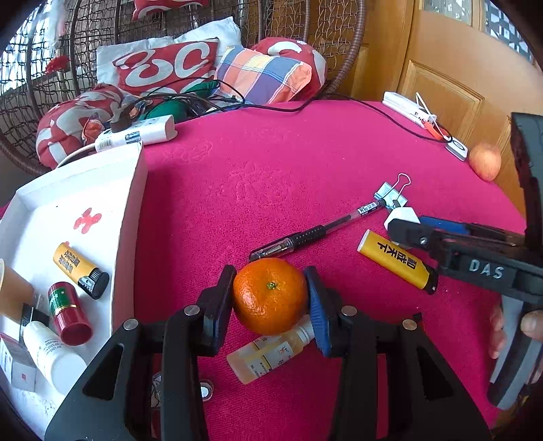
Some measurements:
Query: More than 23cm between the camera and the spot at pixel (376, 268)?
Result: No
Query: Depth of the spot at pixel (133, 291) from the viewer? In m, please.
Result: It's roughly 0.123m from the lens.
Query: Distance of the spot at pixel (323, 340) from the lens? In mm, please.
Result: Roughly 69mm from the viewpoint.
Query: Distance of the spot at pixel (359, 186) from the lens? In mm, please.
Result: The spot at pixel (359, 186) sits about 213mm away.
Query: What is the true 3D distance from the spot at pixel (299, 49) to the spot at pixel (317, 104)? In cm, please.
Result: I'd say 13.8cm.
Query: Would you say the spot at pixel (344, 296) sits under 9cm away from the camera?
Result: No
